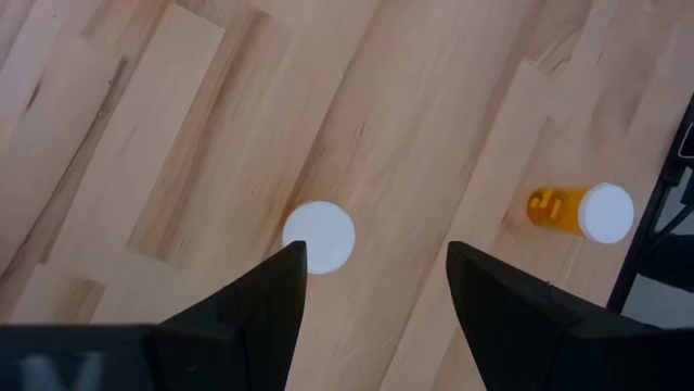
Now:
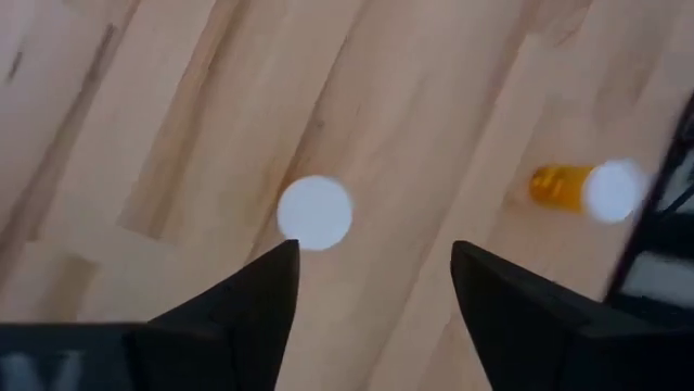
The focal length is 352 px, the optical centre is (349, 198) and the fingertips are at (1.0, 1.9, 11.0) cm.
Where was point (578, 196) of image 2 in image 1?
[576, 215]
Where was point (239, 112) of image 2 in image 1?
[243, 141]
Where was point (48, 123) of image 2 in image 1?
[62, 151]
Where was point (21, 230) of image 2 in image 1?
[32, 255]
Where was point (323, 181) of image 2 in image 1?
[327, 206]
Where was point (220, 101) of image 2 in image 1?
[226, 131]
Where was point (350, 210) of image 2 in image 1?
[353, 233]
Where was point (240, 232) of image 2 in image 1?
[244, 255]
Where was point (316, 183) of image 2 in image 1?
[319, 207]
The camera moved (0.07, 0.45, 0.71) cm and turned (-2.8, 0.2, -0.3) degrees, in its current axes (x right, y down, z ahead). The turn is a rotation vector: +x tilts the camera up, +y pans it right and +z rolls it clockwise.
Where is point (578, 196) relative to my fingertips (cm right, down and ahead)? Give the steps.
Same point in image 1: (576, 215)
Lens distortion: small
Corrected for the turn = (576, 215) rotated by (2.8, -0.2, 0.3) degrees = (574, 199)
Shift in x = 574 - 578 = -4 px, too small to triangulate
Estimated depth ~ 26.6 cm
Right of the camera ~ 17.5 cm
Down from the camera ~ -0.2 cm
From the fingertips = (right, down, depth) - fingertips = (17.5, -0.2, 26.6) - (1.0, 1.9, 11.0) = (16.5, -2.1, 15.6) cm
Between the fingers? no
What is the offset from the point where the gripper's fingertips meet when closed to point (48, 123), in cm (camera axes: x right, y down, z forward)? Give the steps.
Same point in image 1: (62, 151)
Lens distortion: small
Corrected for the turn = (62, 151) rotated by (2.8, -0.2, 0.3) degrees = (58, 132)
Shift in x = 58 - 48 = 10 px
Pixels from centre = 58 - 349 = -291 px
Depth = (focal length * move right - pixels from centre * move ahead) / shift = (352 * 0.07 - (-291) * 0.71) / 10 = (24.64 - (-206.61)) / 10 = 231.25 / 10 = 23.1 cm
Right of the camera ~ -20.0 cm
Down from the camera ~ -5.0 cm
From the fingertips = (right, down, depth) - fingertips = (-20.0, -5.0, 23.1) - (1.0, 1.9, 11.0) = (-21.0, -6.9, 12.1) cm
Between the fingers? no
